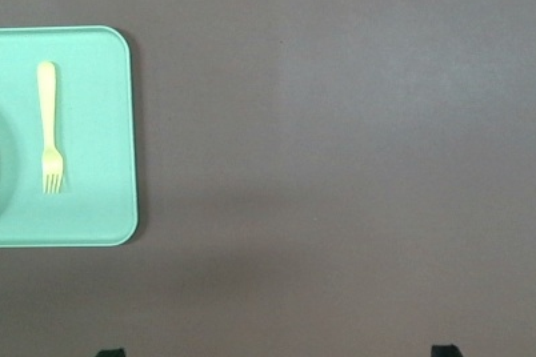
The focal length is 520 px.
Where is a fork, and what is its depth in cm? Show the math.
Position in the image: (51, 157)
Edges: (47, 61), (54, 192)
Size in the image = √((54 - 47)² + (192 - 61)²) = 131 px
Real size ≈ 15.8 cm
Depth = focal length · real size / size in the image = 520 · 15.8 / 131 = 62.7 cm
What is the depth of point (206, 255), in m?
0.634
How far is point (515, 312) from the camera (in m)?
0.629
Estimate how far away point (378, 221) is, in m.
0.625
